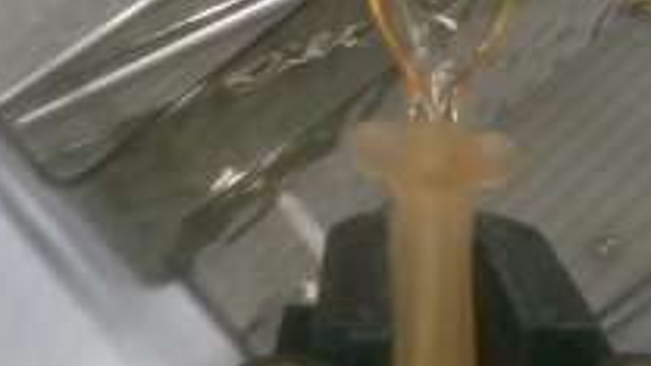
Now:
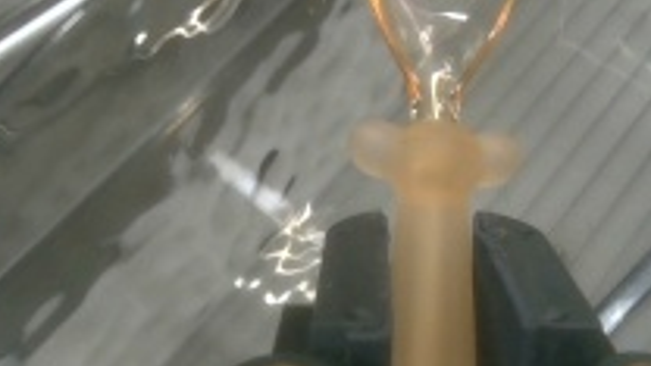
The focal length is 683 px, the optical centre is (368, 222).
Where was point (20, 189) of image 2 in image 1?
[212, 138]
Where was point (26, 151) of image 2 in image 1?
[224, 111]
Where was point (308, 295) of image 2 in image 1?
hidden
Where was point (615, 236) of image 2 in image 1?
[650, 239]
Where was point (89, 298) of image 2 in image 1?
[260, 217]
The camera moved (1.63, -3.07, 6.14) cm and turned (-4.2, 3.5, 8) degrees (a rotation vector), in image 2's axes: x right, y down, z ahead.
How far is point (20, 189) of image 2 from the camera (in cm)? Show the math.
In image 1: (212, 138)
Lens distortion: small
Corrected for the turn = (212, 138) rotated by (4.2, -3.5, -8) degrees = (152, 111)
Shift in x = 152 - 20 = 132 px
Pixels from centre = 152 - 368 = -216 px
Depth = (focal length * move right - pixels from centre * move ahead) / shift = (683 * 1.63 - (-216) * 6.14) / 132 = (1113.29 - (-1326.24)) / 132 = 2439.53 / 132 = 18.5 cm
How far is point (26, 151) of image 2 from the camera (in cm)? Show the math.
In image 1: (224, 111)
Lens distortion: small
Corrected for the turn = (224, 111) rotated by (4.2, -3.5, -8) degrees = (159, 82)
Shift in x = 159 - 26 = 133 px
Pixels from centre = 159 - 368 = -209 px
Depth = (focal length * move right - pixels from centre * move ahead) / shift = (683 * 1.63 - (-209) * 6.14) / 133 = (1113.29 - (-1283.26)) / 133 = 2396.55 / 133 = 18.0 cm
